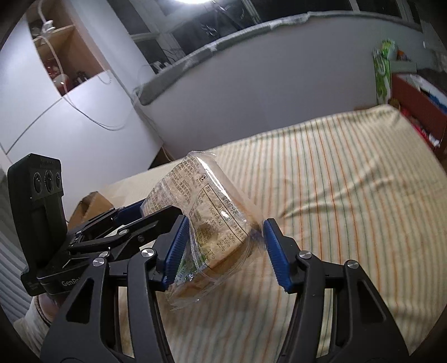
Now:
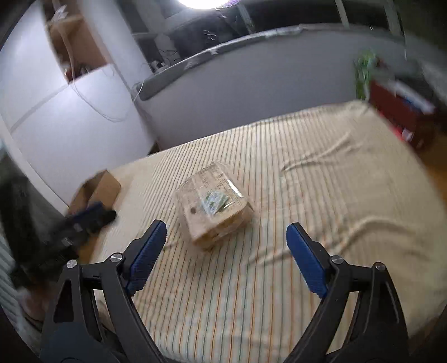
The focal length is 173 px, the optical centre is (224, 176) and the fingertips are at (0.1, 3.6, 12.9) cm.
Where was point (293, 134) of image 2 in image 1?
[302, 156]
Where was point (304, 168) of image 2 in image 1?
[311, 216]
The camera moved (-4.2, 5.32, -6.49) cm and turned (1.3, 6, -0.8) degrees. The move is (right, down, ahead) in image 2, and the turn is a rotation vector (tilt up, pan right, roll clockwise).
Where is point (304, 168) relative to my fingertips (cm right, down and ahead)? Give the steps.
Match in image 1: (311, 216)
Lens distortion: too large to triangulate
Depth ~ 21.9 cm
Right of the camera ~ 10.9 cm
Down from the camera ~ -1.1 cm
Offset = (right, down, depth) - fingertips = (10.9, -1.1, 21.9) - (0.1, 3.6, 12.9) = (10.8, -4.7, 9.0) cm
Between the fingers? no
